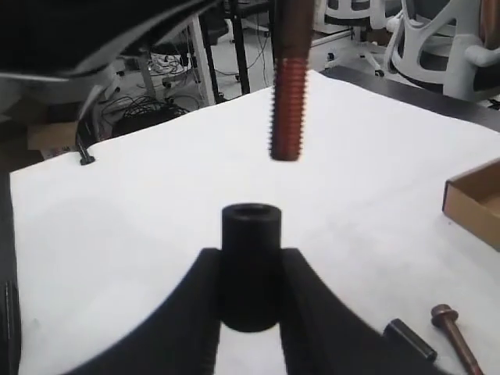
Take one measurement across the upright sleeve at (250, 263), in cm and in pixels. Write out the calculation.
Physical size ≈ 3.6 cm
Endpoints: (250, 203), (250, 332)
Apparent size = 332 − 203 = 129 px
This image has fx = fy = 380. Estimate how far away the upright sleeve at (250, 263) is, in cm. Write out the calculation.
Distance = focal length × physical size / apparent size = 380 × 3.6 / 129 = 10.6 cm
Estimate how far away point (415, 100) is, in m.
0.642
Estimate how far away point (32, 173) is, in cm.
58.9
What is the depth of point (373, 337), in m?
0.072
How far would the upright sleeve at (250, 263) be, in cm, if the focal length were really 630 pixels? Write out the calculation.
Distance = focal length × physical size / apparent size = 630 × 3.6 / 129 = 17.6 cm
